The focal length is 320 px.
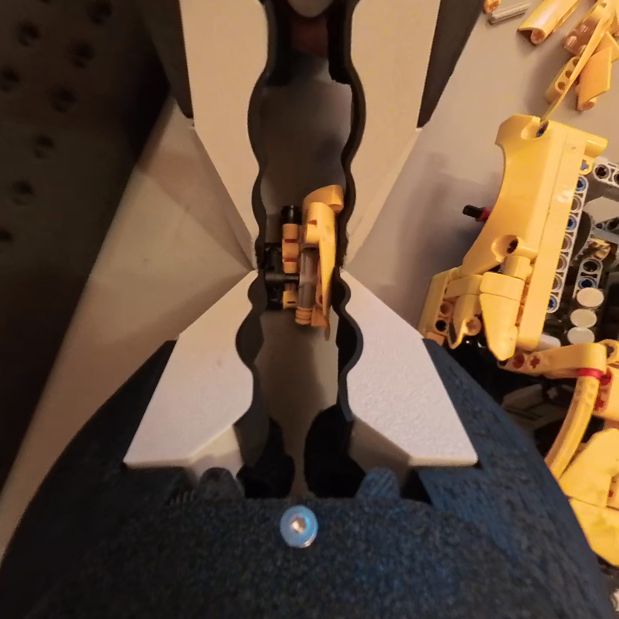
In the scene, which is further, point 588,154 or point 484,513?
point 588,154

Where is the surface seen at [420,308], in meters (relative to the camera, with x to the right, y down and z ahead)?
(0.056, 0.000, 0.162)

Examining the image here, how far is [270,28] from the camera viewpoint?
0.298 feet

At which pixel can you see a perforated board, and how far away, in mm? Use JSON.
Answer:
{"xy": [8, 135], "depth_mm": 130}

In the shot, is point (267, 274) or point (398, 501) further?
point (267, 274)

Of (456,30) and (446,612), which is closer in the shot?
(446,612)

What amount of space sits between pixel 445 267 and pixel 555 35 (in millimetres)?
147

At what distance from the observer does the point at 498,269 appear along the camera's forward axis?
131mm

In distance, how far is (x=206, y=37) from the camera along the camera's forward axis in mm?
91

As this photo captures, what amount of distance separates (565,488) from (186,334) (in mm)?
119

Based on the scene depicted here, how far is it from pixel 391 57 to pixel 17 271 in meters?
0.161

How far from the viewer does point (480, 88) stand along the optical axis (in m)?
0.172

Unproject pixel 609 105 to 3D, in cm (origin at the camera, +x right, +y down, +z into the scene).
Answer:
(16.5, -11.2, 17.7)

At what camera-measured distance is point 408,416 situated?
7.2 centimetres

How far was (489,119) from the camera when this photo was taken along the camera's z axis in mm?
171

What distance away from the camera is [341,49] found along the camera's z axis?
10.0 centimetres

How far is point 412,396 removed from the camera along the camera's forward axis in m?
0.076

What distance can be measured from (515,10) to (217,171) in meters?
0.190
